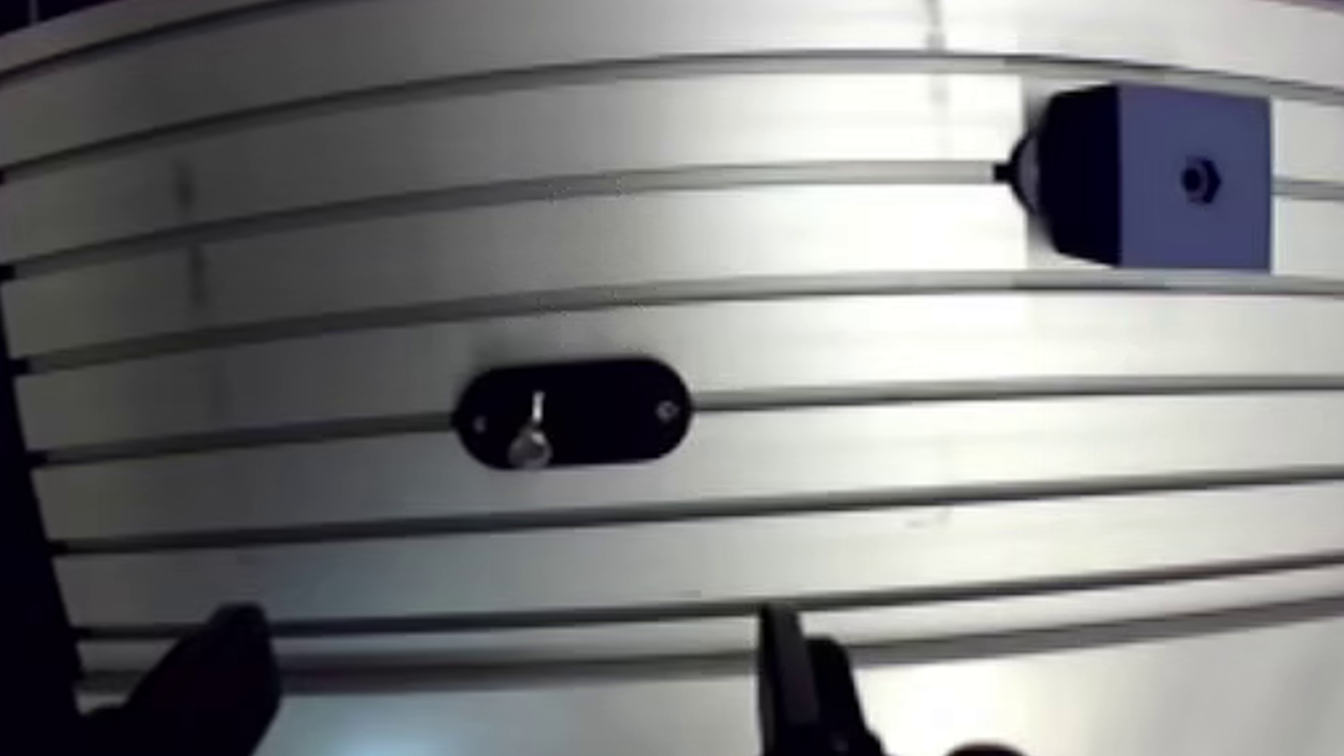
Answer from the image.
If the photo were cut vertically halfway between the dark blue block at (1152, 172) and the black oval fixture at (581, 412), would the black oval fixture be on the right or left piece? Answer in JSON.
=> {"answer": "left"}
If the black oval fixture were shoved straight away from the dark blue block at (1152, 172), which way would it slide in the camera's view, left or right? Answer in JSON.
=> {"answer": "left"}
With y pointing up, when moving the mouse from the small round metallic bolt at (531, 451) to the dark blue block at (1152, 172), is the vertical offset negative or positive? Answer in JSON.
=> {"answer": "positive"}
